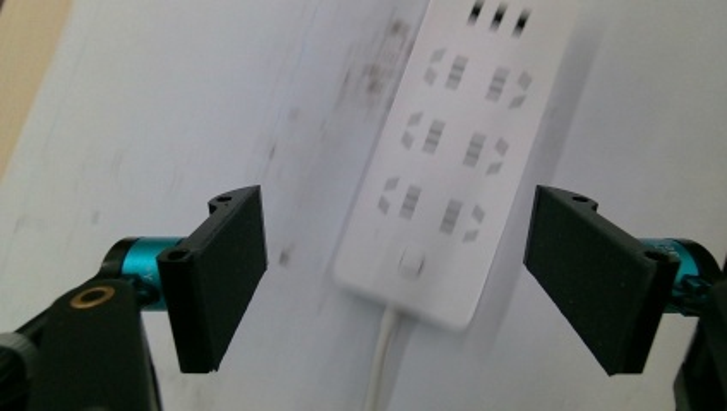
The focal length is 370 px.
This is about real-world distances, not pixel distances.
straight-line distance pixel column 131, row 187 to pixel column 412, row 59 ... 227 mm.
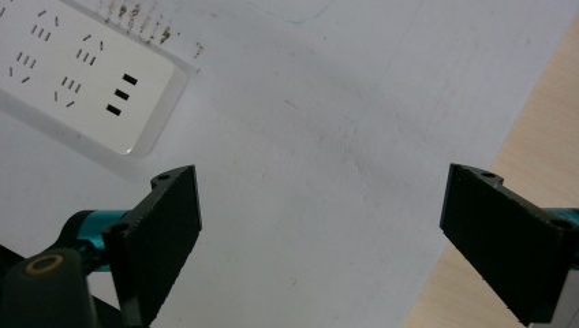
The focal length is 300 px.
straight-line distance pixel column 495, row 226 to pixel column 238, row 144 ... 214 mm.
